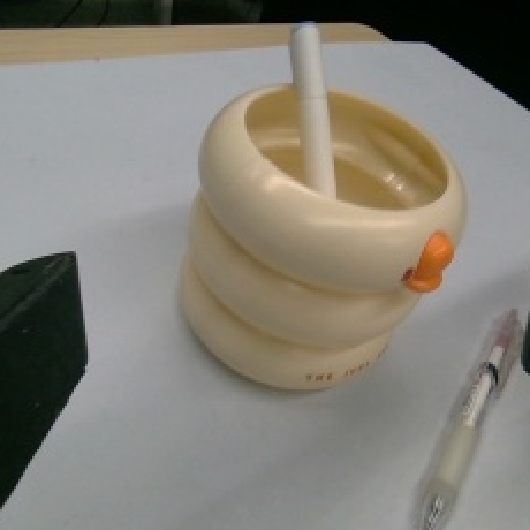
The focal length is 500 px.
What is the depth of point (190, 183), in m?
0.30
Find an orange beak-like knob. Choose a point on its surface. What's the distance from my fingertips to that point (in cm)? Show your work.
Where the fingertips would meet: at (317, 300), depth ≈ 11.2 cm
Orange beak-like knob: at (422, 277), depth ≈ 16.5 cm
Forward = object depth - fingertip depth = 16.5 - 11.2 = 5.3 cm
Right of the fingertips ≈ 4.0 cm
Down from the fingertips ≈ -0.4 cm
Total distance = √(forward² + right² + down²) = √(5.3² + 4.0² + (-0.4)²) = 6.7 cm
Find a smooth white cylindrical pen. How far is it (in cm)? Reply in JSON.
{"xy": [303, 42], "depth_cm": 18.8}
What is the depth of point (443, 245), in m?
0.16
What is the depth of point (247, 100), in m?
0.19
